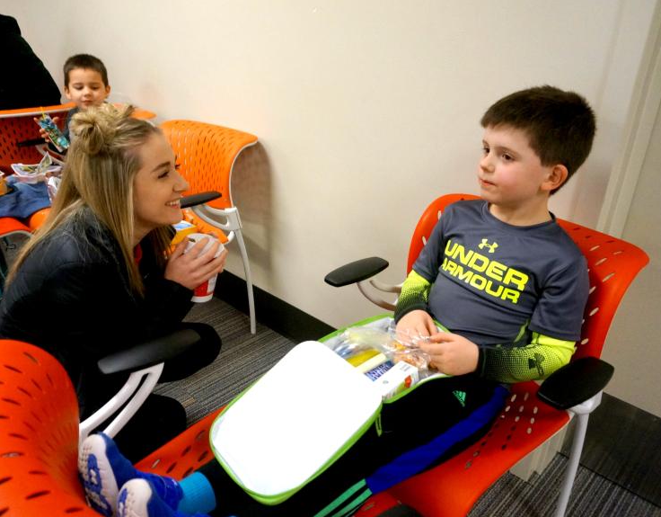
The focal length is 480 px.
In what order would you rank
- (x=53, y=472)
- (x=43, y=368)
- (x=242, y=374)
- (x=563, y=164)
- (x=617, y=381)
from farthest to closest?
(x=242, y=374) → (x=617, y=381) → (x=563, y=164) → (x=43, y=368) → (x=53, y=472)

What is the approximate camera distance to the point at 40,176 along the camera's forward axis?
2.20m

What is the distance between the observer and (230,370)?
2066 mm

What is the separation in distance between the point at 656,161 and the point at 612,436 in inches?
33.7

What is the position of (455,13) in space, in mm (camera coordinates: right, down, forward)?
(338, -659, 1282)

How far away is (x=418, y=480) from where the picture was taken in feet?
3.20

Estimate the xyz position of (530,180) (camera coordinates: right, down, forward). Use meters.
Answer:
(0.44, -0.17, 1.04)

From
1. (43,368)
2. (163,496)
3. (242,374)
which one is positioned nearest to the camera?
(43,368)

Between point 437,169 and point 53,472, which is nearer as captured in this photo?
point 53,472

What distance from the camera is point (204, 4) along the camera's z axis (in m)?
1.96

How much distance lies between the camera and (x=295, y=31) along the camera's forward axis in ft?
5.54

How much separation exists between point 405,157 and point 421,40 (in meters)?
0.35

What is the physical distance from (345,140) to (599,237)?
0.89 meters

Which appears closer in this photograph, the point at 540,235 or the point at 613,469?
the point at 540,235

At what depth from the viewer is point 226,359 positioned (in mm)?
2138

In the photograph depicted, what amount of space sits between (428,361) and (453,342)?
2.7 inches

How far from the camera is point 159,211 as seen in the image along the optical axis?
1238 mm

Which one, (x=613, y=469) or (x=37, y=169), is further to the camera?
(x=37, y=169)

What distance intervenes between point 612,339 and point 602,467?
0.47 meters

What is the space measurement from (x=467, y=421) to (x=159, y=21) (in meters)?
2.15

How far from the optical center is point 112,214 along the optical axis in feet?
3.76

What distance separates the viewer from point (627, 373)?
1402 millimetres

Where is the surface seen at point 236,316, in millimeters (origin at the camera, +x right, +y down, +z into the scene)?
(-482, 295, 2453)
